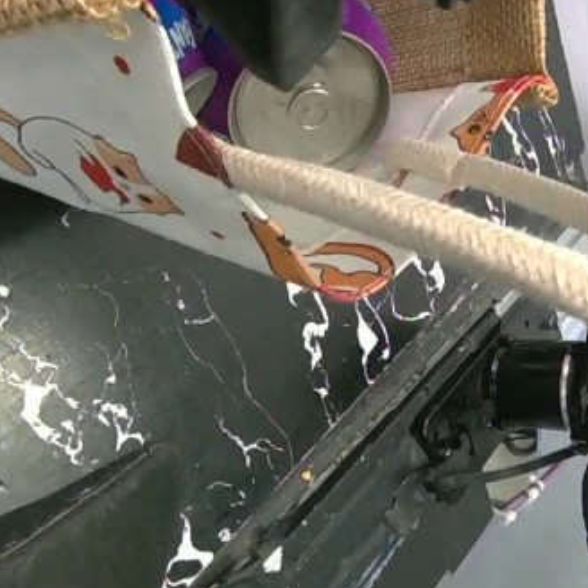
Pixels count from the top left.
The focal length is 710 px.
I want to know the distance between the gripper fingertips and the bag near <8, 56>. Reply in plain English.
I'd put it at 0.112 m.
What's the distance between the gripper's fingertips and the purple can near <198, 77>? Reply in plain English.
Close to 0.128 m.
